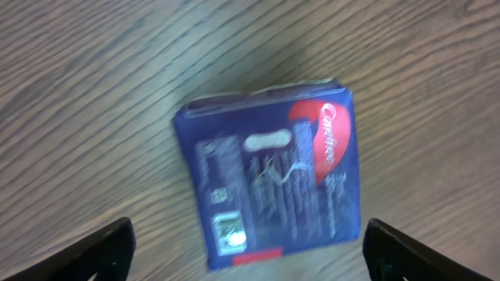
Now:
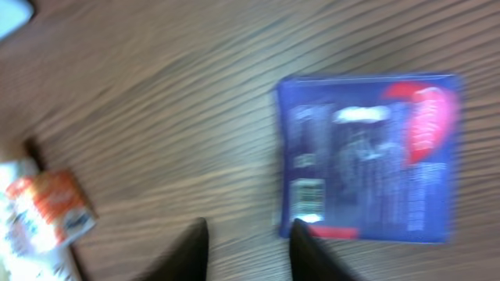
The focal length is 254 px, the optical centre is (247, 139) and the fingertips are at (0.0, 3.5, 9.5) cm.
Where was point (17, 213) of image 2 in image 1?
out of view
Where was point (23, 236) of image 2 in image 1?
out of view
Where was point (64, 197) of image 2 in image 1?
out of view
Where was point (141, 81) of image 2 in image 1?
out of view
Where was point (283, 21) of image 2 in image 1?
[139, 27]
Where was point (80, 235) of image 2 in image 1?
out of view
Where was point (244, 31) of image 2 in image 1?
[96, 44]
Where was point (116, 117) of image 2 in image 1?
out of view
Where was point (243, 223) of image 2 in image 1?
[163, 248]
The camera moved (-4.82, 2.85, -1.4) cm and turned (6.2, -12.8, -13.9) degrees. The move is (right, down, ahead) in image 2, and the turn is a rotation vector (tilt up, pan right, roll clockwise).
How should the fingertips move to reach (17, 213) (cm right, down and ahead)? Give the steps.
Same point in image 1: out of view, so can't triangulate
Estimated depth: about 24.0 cm
Right of the camera: about -22.0 cm
Down from the camera: about 7.1 cm
Offset = (right, down, depth) - fingertips = (-22.0, 7.1, 24.0) - (0.0, 3.5, 9.5) = (-22.0, 3.6, 14.5) cm
If I closed now, would that point be between the fingertips? no
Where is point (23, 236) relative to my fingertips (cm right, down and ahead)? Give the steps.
Same point in image 1: out of view, so can't triangulate
Estimated depth: about 24.1 cm
Right of the camera: about -21.5 cm
Down from the camera: about 9.3 cm
Offset = (right, down, depth) - fingertips = (-21.5, 9.3, 24.1) - (0.0, 3.5, 9.5) = (-21.5, 5.8, 14.6) cm
If I closed now, would that point be between the fingertips? no
